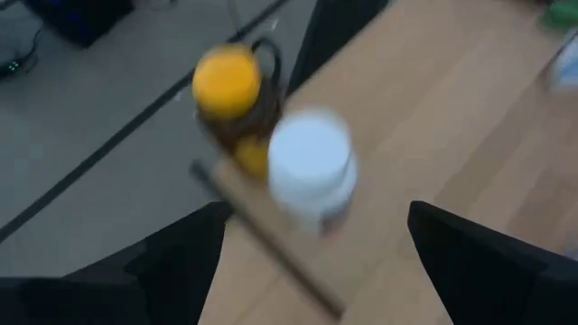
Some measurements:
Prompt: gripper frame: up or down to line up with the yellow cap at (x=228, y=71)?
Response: You'd move up.

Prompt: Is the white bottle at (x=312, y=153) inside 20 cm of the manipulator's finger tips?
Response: Yep.

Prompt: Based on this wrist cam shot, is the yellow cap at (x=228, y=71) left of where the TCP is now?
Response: Yep.

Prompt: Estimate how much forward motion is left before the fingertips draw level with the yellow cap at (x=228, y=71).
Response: I'd say 12 cm.

